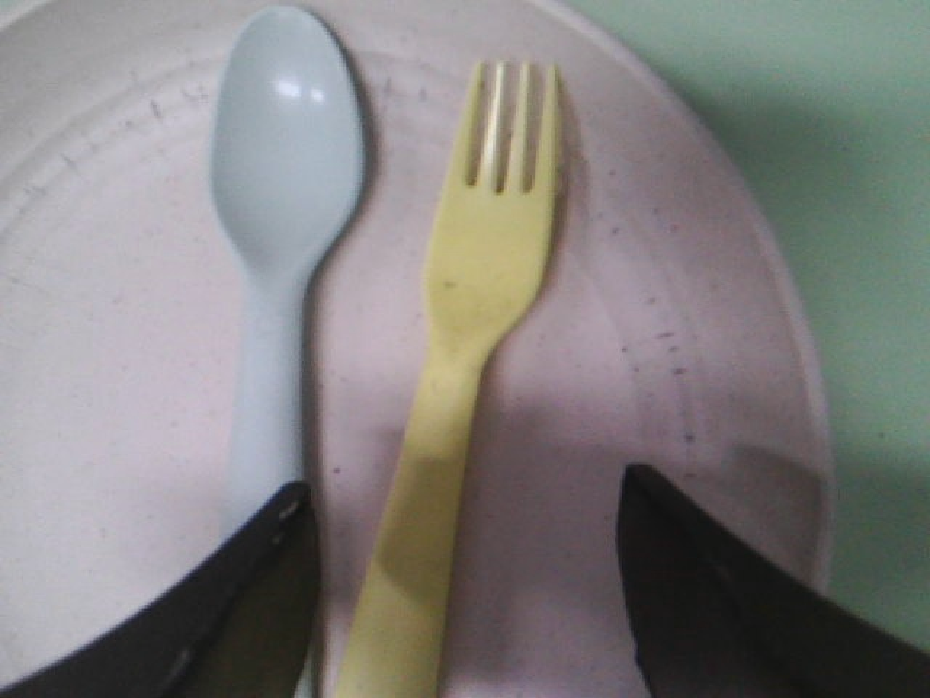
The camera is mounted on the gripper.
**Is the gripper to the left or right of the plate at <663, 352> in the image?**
left

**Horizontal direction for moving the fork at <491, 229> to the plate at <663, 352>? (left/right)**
right

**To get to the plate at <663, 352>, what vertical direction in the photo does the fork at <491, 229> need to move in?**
down

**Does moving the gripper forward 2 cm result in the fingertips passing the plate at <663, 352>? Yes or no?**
no

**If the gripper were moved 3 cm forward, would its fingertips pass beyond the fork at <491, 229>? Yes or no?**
no

